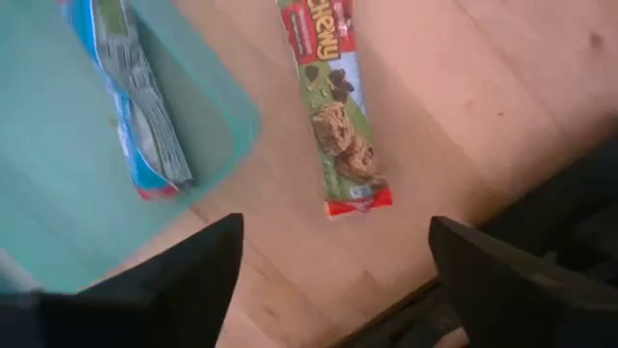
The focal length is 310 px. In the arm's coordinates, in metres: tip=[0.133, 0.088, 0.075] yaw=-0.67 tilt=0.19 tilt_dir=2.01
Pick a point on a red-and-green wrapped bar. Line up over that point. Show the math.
Red-and-green wrapped bar: at (337, 109)
Spot straight below the gripper: (348, 170)
Gap right in the picture ≈ -0.007 m
Gap up in the picture ≈ 0.034 m
Picture right, in the arm's axes = (cos(yaw), sin(yaw)) = (cos(-0.67), sin(-0.67)) = (0.784, -0.621)
Picture up, in the arm's axes = (-sin(yaw), cos(yaw)) = (0.621, 0.784)
Move = gap right × picture right + gap up × picture up = -0.007 × (0.784, -0.621) + 0.034 × (0.621, 0.784) = (0.016, 0.031) m
New position = tip + move = (0.133, 0.088) + (0.016, 0.031) = (0.149, 0.119) m
Length of the move = √(0.016² + 0.031²) = 0.035 m
Lined up before the move (within 0.02 m)? 0.035 ≥ 0.02, so no
